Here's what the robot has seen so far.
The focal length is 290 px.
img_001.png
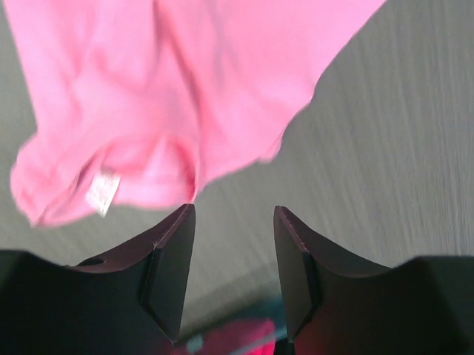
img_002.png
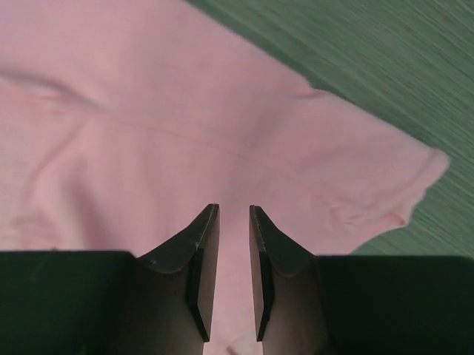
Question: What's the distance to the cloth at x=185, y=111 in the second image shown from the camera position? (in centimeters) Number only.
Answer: 18.7

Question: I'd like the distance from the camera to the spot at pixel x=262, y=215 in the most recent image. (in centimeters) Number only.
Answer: 12.6

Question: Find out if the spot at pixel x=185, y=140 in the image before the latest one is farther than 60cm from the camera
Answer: no

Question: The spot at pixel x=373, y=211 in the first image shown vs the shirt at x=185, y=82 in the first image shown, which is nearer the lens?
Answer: shirt at x=185, y=82 in the first image shown

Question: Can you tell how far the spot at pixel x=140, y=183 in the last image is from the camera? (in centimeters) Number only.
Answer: 19.3

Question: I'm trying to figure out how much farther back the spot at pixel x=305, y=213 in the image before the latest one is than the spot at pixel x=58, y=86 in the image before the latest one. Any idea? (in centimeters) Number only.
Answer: 13.2

